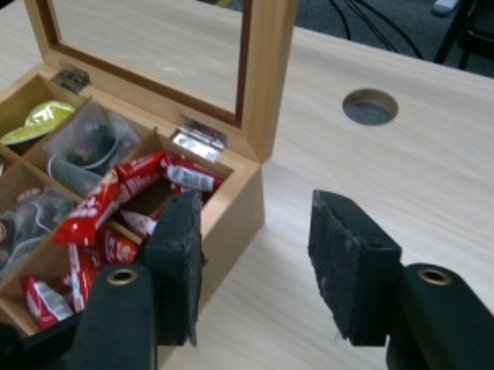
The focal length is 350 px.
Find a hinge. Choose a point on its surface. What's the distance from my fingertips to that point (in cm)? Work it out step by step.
Where the fingertips would meet: pixel (253, 215), depth ≈ 11.2 cm
Hinge: pixel (199, 137), depth ≈ 23.7 cm
Ahead = object depth - fingertip depth = 23.7 - 11.2 = 12.5 cm
Right of the fingertips ≈ -2.6 cm
Down from the fingertips ≈ -4.5 cm
Distance = √(ahead² + right² + down²) = √(12.5² + (-2.6)² + (-4.5)²) = 13.5 cm
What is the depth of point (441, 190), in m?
0.276
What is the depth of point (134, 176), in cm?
22.7
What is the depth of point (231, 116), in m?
0.219
